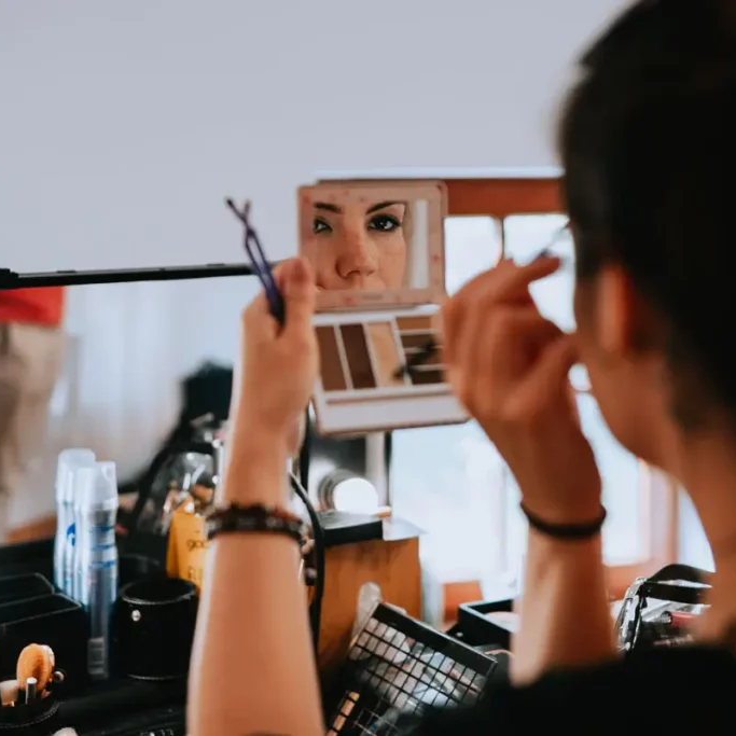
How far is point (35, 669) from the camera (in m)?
0.946
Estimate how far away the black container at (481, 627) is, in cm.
113.8
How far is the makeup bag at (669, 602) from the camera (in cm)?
91.6
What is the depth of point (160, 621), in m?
1.051
